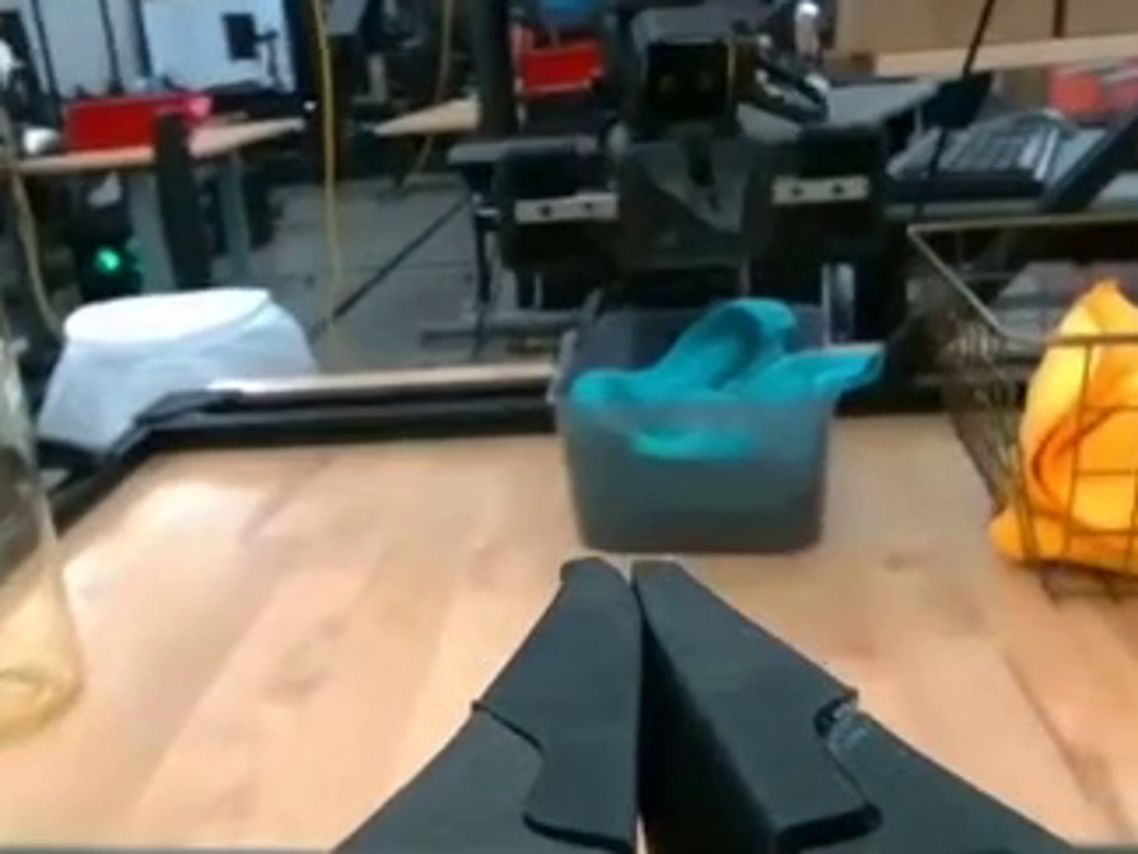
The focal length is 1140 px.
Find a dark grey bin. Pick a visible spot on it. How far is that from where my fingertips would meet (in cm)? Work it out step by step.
Where the fingertips would meet: at (629, 636), depth ≈ 11.0 cm
Dark grey bin: at (660, 502), depth ≈ 56.0 cm
Ahead = object depth − fingertip depth = 56.0 − 11.0 = 45.0 cm
Right of the fingertips ≈ 5.7 cm
Down from the fingertips ≈ 1.3 cm
Straight-line distance = √(ahead² + right² + down²) = √(45.0² + 5.7² + 1.3²) = 45.4 cm
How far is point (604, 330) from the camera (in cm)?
67.6
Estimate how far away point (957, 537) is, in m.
0.56
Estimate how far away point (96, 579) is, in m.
0.61
